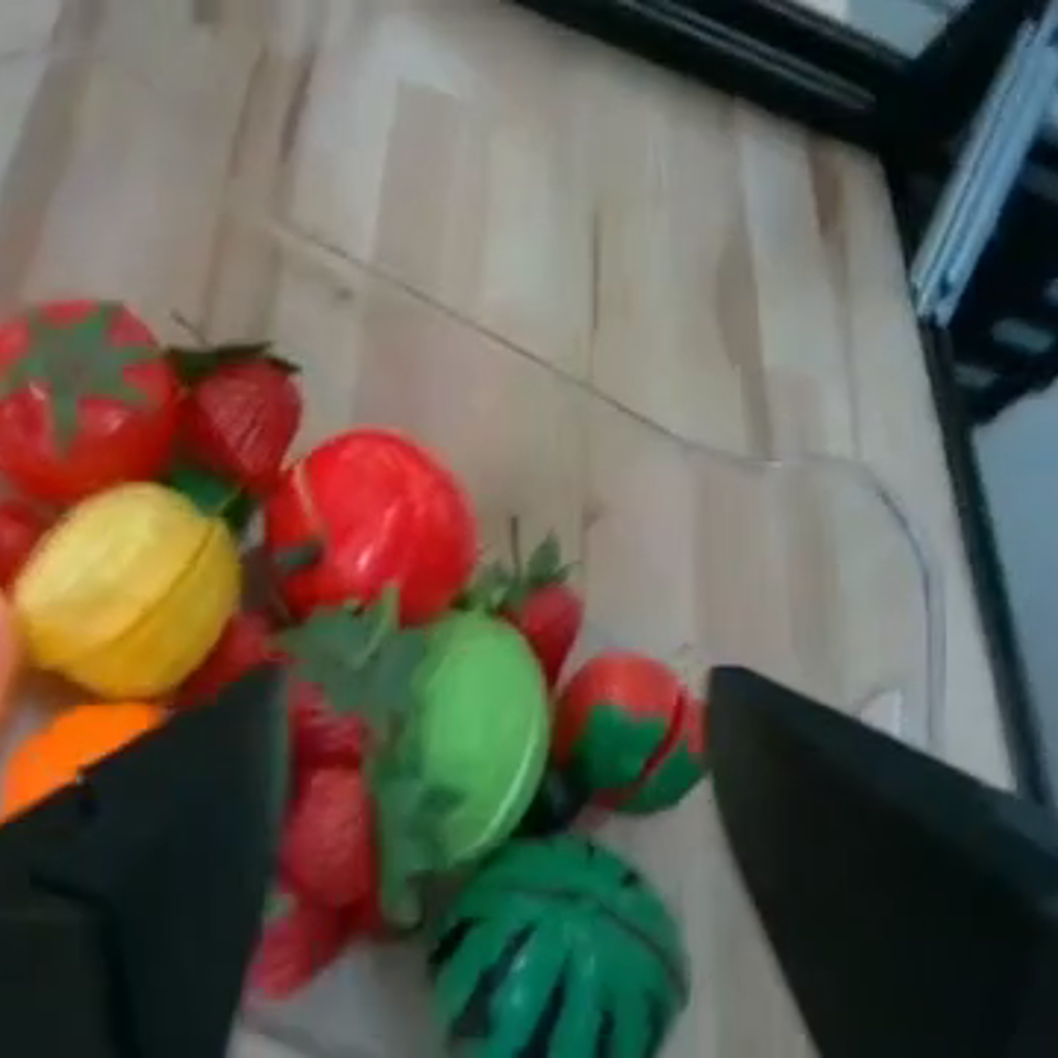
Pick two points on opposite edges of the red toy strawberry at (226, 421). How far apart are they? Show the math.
True size ≈ 3.4 cm
Opposite edges: (181, 426), (301, 414)
Apparent size = √((301 - 181)² + (426 - 414)²) = 121 px
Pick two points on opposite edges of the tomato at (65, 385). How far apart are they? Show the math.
True size ≈ 4.8 cm
Opposite edges: (42, 308), (98, 490)
Apparent size = √((98 - 42)² + (490 - 308)²) = 190 px
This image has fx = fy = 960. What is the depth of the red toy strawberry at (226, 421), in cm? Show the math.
Depth = focal length × true size / apparent size = 960 × 3.4 / 121 = 27.0 cm
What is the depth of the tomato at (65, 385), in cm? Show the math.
Depth = focal length × true size / apparent size = 960 × 4.8 / 190 = 24.3 cm
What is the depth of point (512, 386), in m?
0.357
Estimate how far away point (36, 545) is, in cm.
23.7
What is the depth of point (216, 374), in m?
0.263
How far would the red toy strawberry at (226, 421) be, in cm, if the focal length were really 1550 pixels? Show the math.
Depth = focal length × true size / apparent size = 1550 × 3.4 / 121 = 43.6 cm
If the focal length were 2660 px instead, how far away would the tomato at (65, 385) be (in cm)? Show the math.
Depth = focal length × true size / apparent size = 2660 × 4.8 / 190 = 67.2 cm
